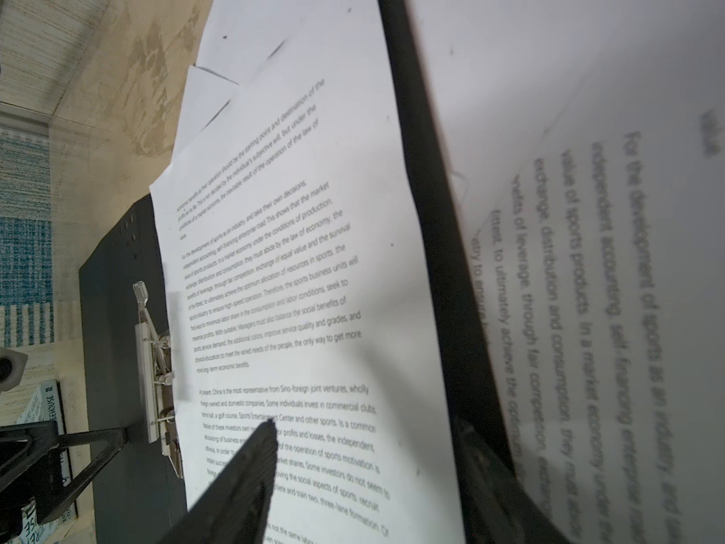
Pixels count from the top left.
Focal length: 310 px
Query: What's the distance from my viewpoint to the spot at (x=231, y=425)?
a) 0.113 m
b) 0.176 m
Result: b
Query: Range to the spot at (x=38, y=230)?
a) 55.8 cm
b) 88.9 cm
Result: a
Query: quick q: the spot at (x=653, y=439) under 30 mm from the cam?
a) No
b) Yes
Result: a
